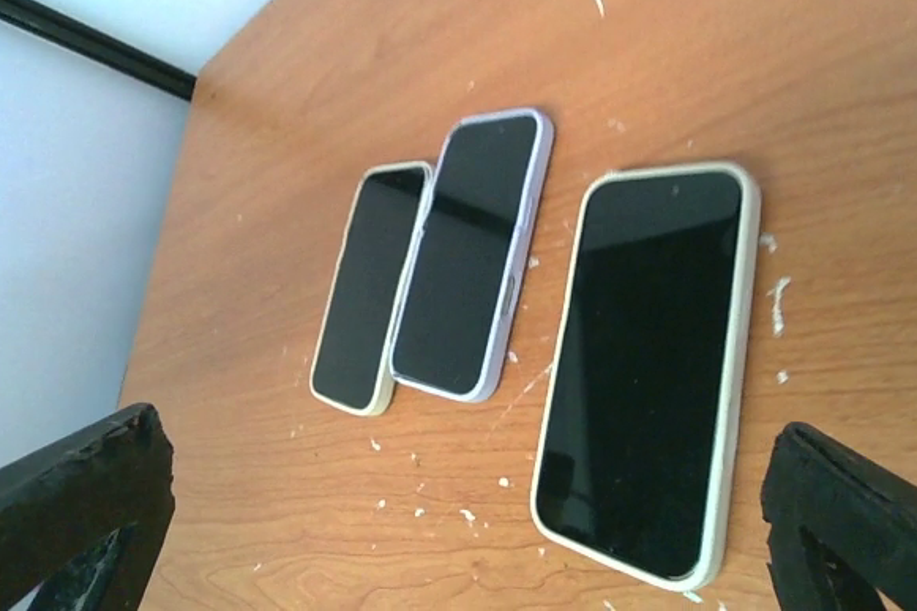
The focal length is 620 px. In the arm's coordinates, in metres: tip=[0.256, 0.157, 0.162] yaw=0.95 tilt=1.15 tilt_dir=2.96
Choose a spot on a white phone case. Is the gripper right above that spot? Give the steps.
White phone case: at (513, 272)
Where the gripper would land: (807, 495)
Error right in the picture ≈ -0.104 m
Error up in the picture ≈ 0.105 m
Picture right, in the arm's axes = (cos(yaw), sin(yaw)) = (cos(0.95), sin(0.95)) = (0.582, 0.813)
Picture up, in the arm's axes = (-sin(yaw), cos(yaw)) = (-0.813, 0.582)
Move = error right × picture right + error up × picture up = -0.104 × (0.582, 0.813) + 0.105 × (-0.813, 0.582) = (-0.146, -0.023) m
Target = tip + move = (0.256, 0.157) + (-0.146, -0.023) = (0.110, 0.134) m
Length of the move = √((-0.146)² + (-0.023)²) = 0.148 m
Lined up (within 0.02 m)? 0.148 ≥ 0.02, so no
